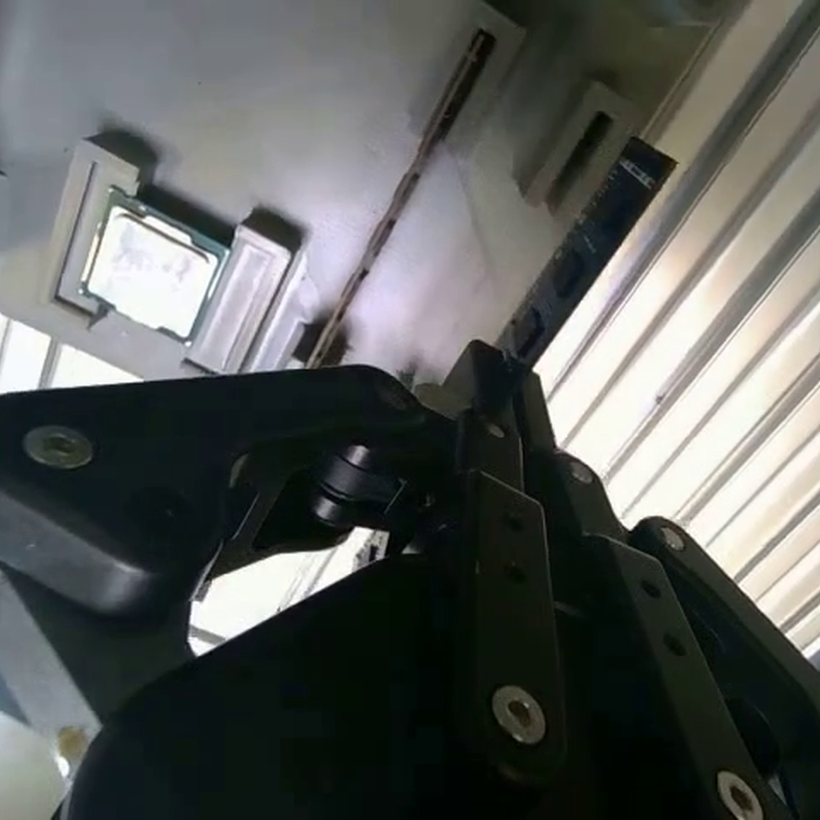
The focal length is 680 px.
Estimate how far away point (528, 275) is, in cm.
21.5
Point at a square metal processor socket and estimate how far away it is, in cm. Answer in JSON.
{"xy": [154, 269], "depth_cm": 20.4}
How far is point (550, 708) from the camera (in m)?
0.07
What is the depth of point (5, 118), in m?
0.19
